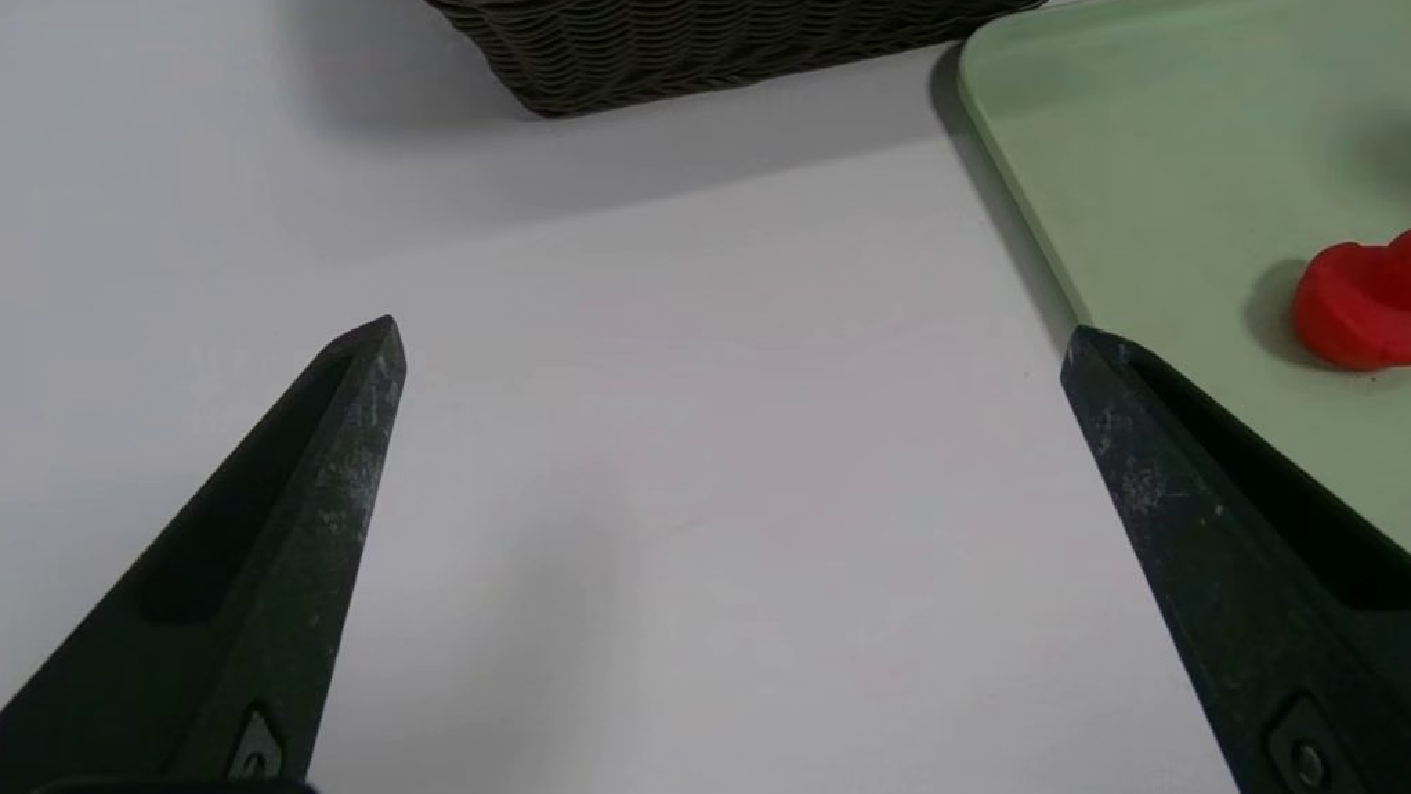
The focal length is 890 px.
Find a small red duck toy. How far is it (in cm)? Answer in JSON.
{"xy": [1378, 293], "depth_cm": 28.0}
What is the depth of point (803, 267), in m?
0.322
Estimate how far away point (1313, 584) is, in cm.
7.6
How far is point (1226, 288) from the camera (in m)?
0.309
